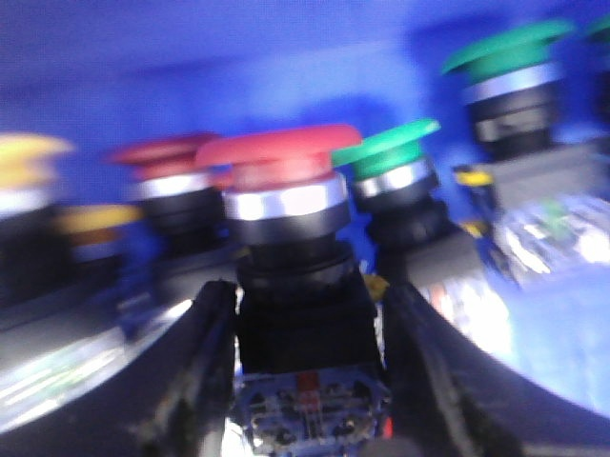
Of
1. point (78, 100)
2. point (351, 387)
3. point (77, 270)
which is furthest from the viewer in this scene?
point (78, 100)

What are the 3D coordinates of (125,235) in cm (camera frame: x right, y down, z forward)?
(-6.3, 1.0, 16.3)

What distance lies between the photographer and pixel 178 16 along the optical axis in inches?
4.91

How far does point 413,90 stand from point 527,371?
11.3 centimetres

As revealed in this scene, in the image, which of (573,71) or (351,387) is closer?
(351,387)

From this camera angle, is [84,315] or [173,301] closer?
[84,315]

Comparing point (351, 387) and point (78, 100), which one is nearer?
point (351, 387)

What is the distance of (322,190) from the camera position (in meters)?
0.102

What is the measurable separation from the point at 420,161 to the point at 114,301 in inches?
3.99

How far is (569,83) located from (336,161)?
0.278ft

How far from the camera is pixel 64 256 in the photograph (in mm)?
127

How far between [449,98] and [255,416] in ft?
0.416

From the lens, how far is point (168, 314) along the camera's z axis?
0.149 m

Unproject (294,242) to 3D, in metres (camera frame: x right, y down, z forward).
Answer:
(-0.003, 0.008, 0.104)

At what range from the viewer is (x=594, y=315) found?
0.176 m

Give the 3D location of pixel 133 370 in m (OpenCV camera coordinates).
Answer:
(-0.028, 0.027, 0.077)

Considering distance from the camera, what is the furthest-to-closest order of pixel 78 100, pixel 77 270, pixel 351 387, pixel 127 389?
pixel 78 100 > pixel 77 270 > pixel 351 387 > pixel 127 389

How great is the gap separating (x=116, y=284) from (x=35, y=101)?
7.8cm

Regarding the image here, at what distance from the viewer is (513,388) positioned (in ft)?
0.232

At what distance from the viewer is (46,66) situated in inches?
5.70

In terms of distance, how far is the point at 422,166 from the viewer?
14.7 cm

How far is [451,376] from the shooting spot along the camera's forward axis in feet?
0.247

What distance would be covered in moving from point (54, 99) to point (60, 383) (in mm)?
102
